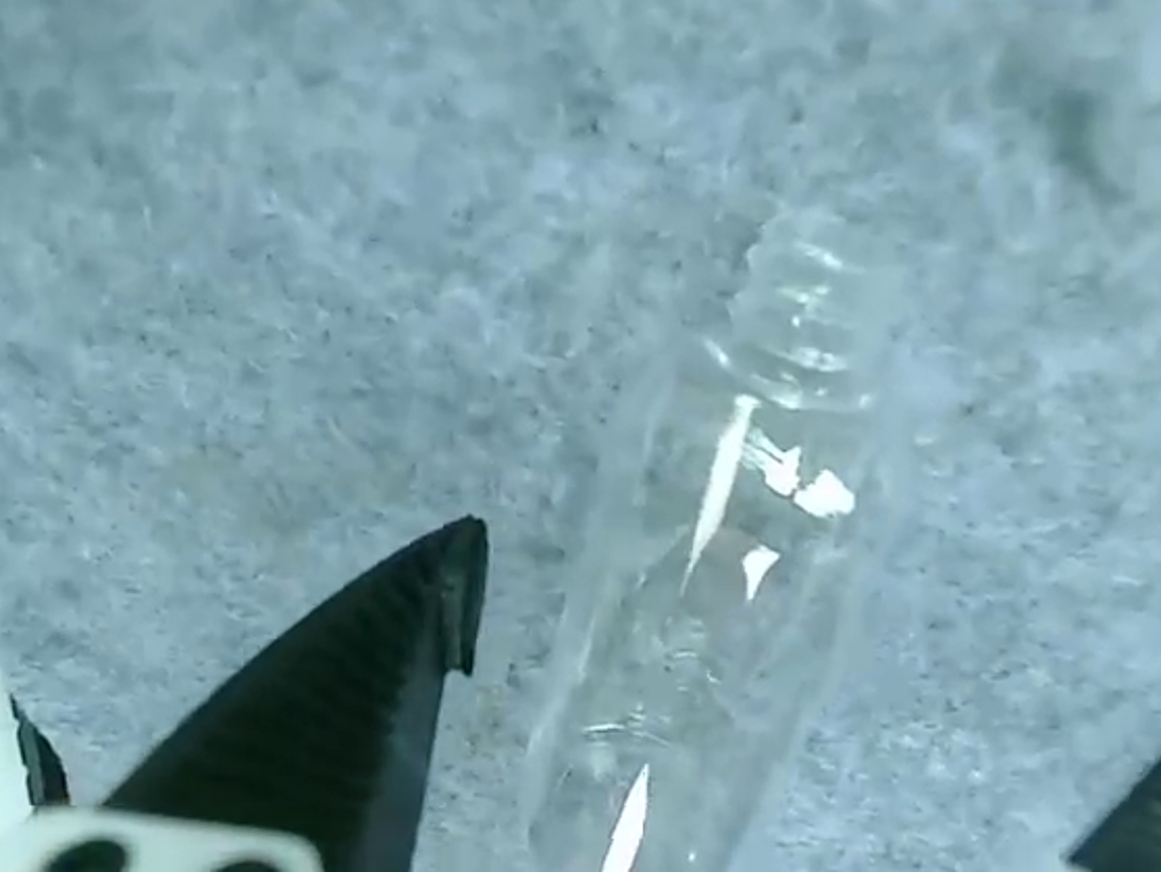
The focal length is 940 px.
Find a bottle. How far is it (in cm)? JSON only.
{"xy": [698, 644], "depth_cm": 17.0}
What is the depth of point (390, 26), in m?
0.130
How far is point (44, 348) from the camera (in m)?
0.163
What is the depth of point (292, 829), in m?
0.078
